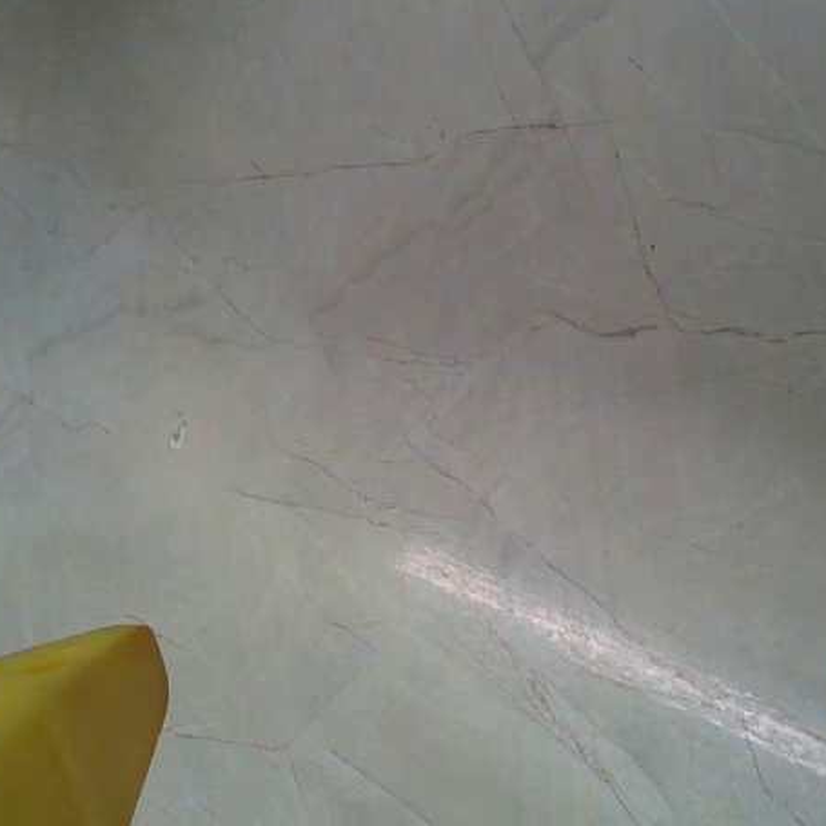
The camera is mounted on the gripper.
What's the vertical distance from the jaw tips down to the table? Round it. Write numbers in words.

eight centimetres

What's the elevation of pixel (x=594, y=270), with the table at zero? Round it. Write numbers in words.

zero centimetres

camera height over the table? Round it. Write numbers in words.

sixteen centimetres

